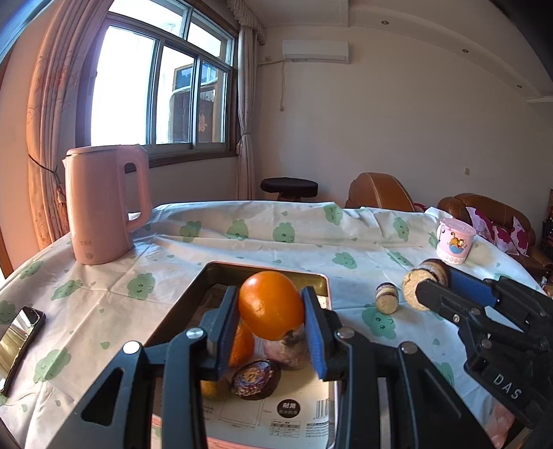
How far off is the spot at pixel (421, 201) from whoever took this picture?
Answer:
2201 mm.
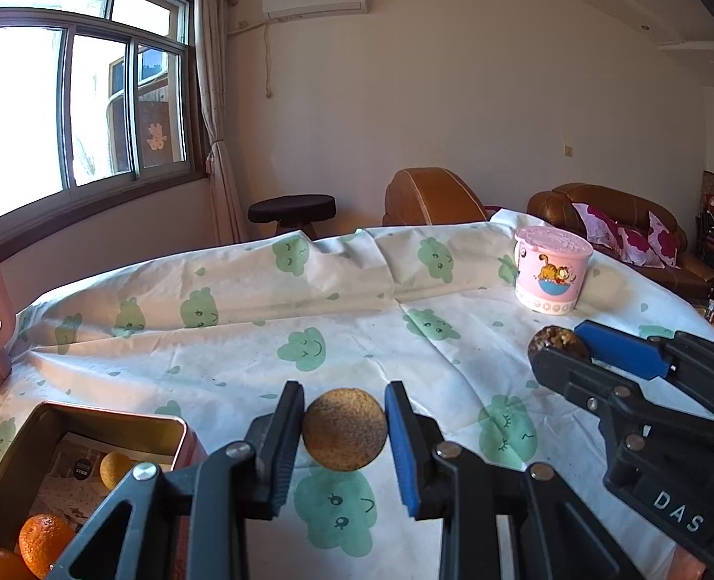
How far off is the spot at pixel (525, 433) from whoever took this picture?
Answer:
172 mm.
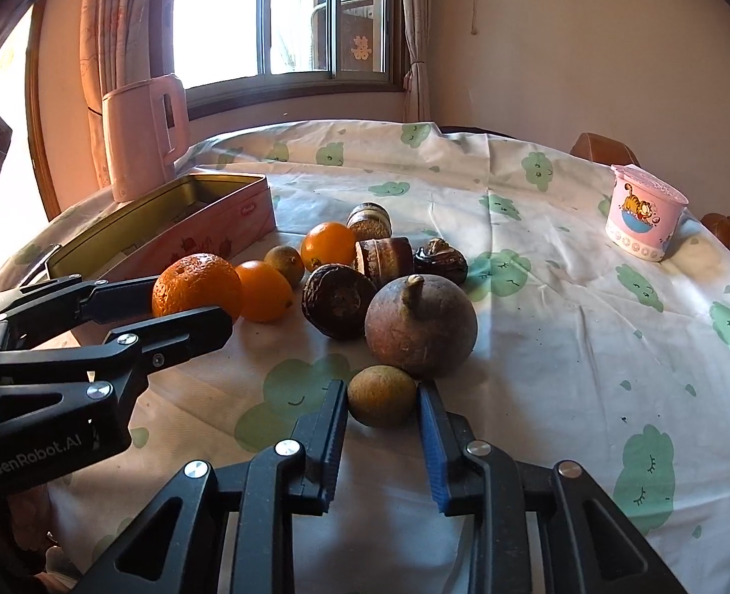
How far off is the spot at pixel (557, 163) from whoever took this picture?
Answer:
322 mm.
